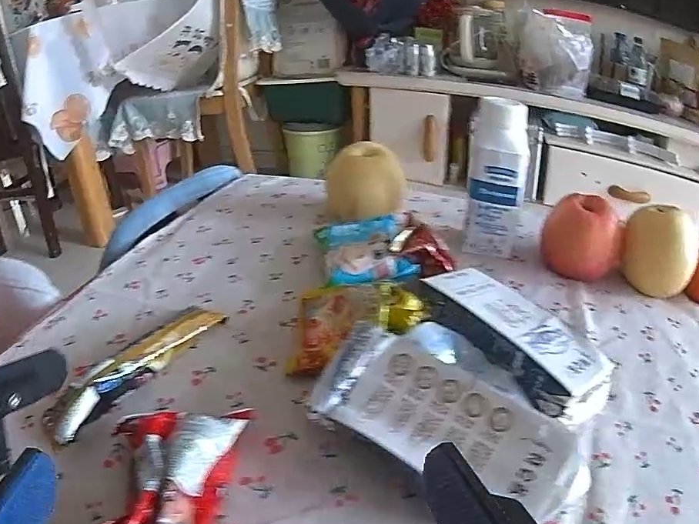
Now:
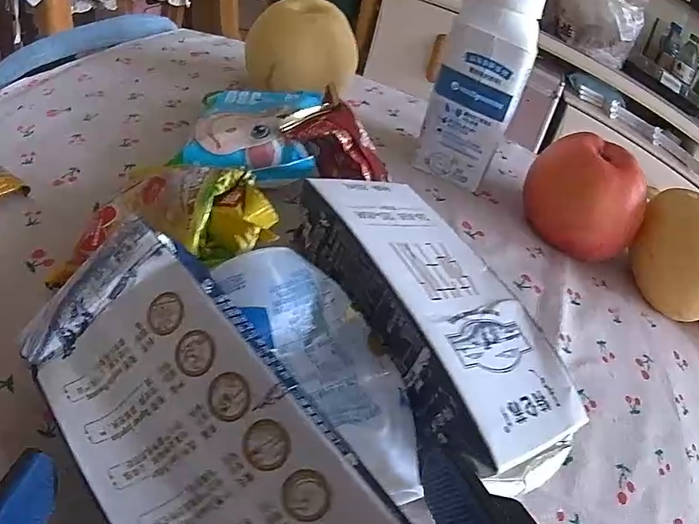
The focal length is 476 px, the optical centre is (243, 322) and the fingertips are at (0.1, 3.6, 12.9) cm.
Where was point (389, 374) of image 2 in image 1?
[501, 372]
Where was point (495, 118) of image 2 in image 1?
[512, 205]
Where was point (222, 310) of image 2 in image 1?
[432, 354]
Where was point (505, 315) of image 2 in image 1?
[552, 326]
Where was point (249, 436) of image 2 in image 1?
[466, 404]
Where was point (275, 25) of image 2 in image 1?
[347, 171]
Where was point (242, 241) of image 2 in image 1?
[409, 321]
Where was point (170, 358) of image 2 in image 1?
[411, 384]
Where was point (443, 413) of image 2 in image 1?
[538, 380]
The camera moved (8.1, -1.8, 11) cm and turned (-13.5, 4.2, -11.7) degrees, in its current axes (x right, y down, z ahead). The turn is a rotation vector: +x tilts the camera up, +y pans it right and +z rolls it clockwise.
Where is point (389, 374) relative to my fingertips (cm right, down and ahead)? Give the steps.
In image 1: (501, 372)
Lens distortion: too large to triangulate
Estimated depth: about 14.1 cm
Right of the camera: about 4.5 cm
Down from the camera: about 1.6 cm
From the fingertips = (right, down, depth) - fingertips = (4.5, 1.6, 14.1) - (0.1, 3.6, 12.9) = (4.4, -2.0, 1.2) cm
Would the fingertips close on that exact spot? no
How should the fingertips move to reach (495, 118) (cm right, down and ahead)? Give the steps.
In image 1: (512, 205)
Lens distortion: too large to triangulate
Estimated depth: about 21.8 cm
Right of the camera: about 13.9 cm
Down from the camera: about -11.2 cm
From the fingertips = (right, down, depth) - fingertips = (13.9, -11.2, 21.8) - (0.1, 3.6, 12.9) = (13.8, -14.8, 8.9) cm
Would the fingertips close on that exact spot? no
